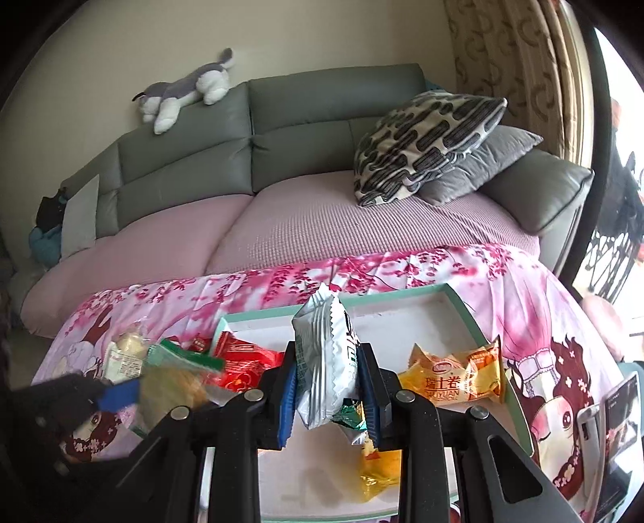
Verify: the spot at pixel (397,365) has smaller depth from the camera than the spot at pixel (503,369).
Answer:
No
Verify: the spot at pixel (441,391) has smaller depth from the camera than the spot at pixel (260,82).
Answer:
Yes
Verify: the spot at pixel (169,363) has smaller depth from the camera than the spot at pixel (413,352).
Answer:
Yes
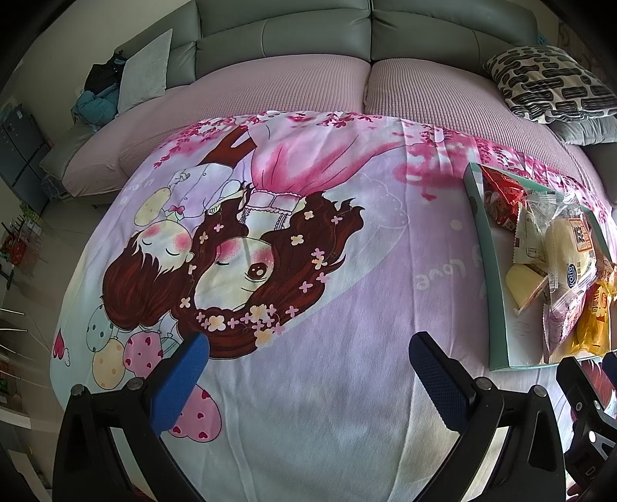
Verify: the spot at pixel (264,301) has smaller depth from the camera than the spot at pixel (120,262).
Answer:
Yes
Verify: the spot at pixel (370,100) has smaller depth from the camera than the spot at pixel (369,280).
Answer:
No
Verify: the spot at pixel (453,273) has smaller depth from the camera than the spot at pixel (313,104).
Answer:
Yes
